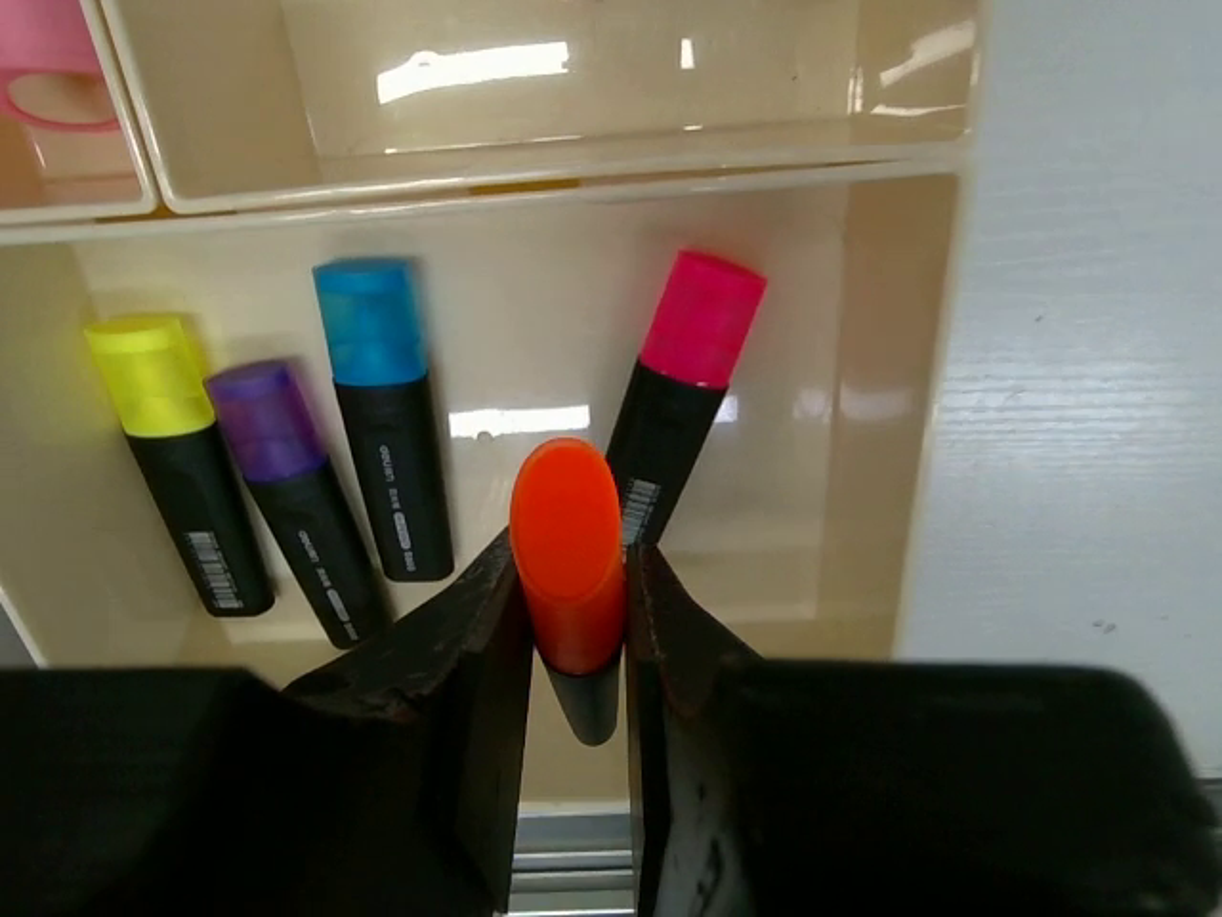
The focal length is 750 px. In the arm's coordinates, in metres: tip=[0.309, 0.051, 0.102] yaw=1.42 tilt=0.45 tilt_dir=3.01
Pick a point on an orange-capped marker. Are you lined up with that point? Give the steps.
Orange-capped marker: at (566, 545)
Spot straight below the gripper: (580, 549)
Offset right in the picture ≈ 0.000 m
Offset up in the picture ≈ 0.016 m
Picture right, in the arm's axes = (cos(yaw), sin(yaw)) = (cos(1.42), sin(1.42)) = (0.150, 0.989)
Picture up, in the arm's axes = (-sin(yaw), cos(yaw)) = (-0.989, 0.150)
Move = offset right * picture right + offset up * picture up = 0.000 * (0.150, 0.989) + 0.016 * (-0.989, 0.150) = (-0.016, 0.002) m
New position = tip + move = (0.309, 0.051) + (-0.016, 0.002) = (0.293, 0.053) m
Length of the move = sqrt((-0.016)^2 + 0.002^2) = 0.016 m
Lined up (within 0.02 m)? 0.016 < 0.02, so yes
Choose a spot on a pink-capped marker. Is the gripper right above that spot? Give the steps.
Pink-capped marker: at (678, 392)
Spot straight below the gripper: (580, 549)
Offset right in the picture ≈ 0.024 m
Offset up in the picture ≈ 0.008 m
Picture right, in the arm's axes = (cos(yaw), sin(yaw)) = (cos(1.42), sin(1.42)) = (0.150, 0.989)
Picture up, in the arm's axes = (-sin(yaw), cos(yaw)) = (-0.989, 0.150)
Move = offset right * picture right + offset up * picture up = 0.024 * (0.150, 0.989) + 0.008 * (-0.989, 0.150) = (-0.004, 0.025) m
New position = tip + move = (0.309, 0.051) + (-0.004, 0.025) = (0.305, 0.076) m
Length of the move = sqrt((-0.004)^2 + 0.025^2) = 0.025 m
Lined up (within 0.02 m)? 0.025 >= 0.02, so no
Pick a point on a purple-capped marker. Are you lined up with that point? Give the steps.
Purple-capped marker: at (287, 488)
Spot straight below the gripper: (580, 549)
Offset right in the picture ≈ -0.092 m
Offset up in the picture ≈ -0.024 m (measured in the arm's xy plane; from this camera angle, the point appears above the landing spot)
Picture right, in the arm's axes = (cos(yaw), sin(yaw)) = (cos(1.42), sin(1.42)) = (0.150, 0.989)
Picture up, in the arm's axes = (-sin(yaw), cos(yaw)) = (-0.989, 0.150)
Move = offset right * picture right + offset up * picture up = -0.092 * (0.150, 0.989) + (-0.024) * (-0.989, 0.150) = (0.010, -0.095) m
New position = tip + move = (0.309, 0.051) + (0.010, -0.095) = (0.319, -0.044) m
Length of the move = sqrt(0.010^2 + (-0.095)^2) = 0.096 m
Lined up (within 0.02 m)? 0.096 >= 0.02, so no
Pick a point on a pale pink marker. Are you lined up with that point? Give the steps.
Pale pink marker: at (48, 67)
Spot straight below the gripper: (580, 549)
Offset right in the picture ≈ -0.112 m
Offset up in the picture ≈ 0.087 m
Picture right, in the arm's axes = (cos(yaw), sin(yaw)) = (cos(1.42), sin(1.42)) = (0.150, 0.989)
Picture up, in the arm's axes = (-sin(yaw), cos(yaw)) = (-0.989, 0.150)
Move = offset right * picture right + offset up * picture up = -0.112 * (0.150, 0.989) + 0.087 * (-0.989, 0.150) = (-0.103, -0.098) m
New position = tip + move = (0.309, 0.051) + (-0.103, -0.098) = (0.206, -0.047) m
Length of the move = sqrt((-0.103)^2 + (-0.098)^2) = 0.142 m
Lined up (within 0.02 m)? 0.142 >= 0.02, so no
